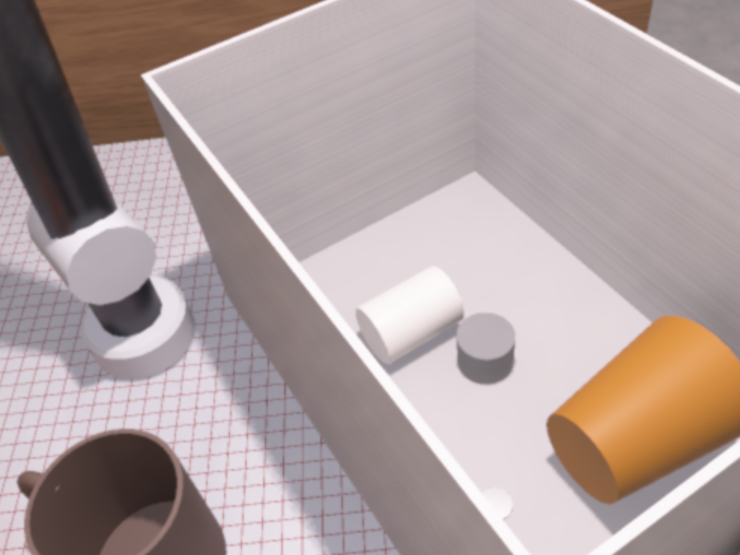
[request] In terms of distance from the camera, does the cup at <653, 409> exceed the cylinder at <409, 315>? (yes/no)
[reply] no
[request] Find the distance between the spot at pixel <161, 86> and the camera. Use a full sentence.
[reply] The distance from the camera to the spot at pixel <161, 86> is 0.476 m.
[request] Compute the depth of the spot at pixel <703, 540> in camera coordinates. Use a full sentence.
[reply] The camera is separated from the spot at pixel <703, 540> by 0.343 m.
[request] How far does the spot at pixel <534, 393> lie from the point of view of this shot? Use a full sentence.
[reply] The distance between the camera and the spot at pixel <534, 393> comes out to 0.540 m.
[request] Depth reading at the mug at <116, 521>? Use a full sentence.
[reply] Judging by eye, the mug at <116, 521> is 0.503 m from the camera.
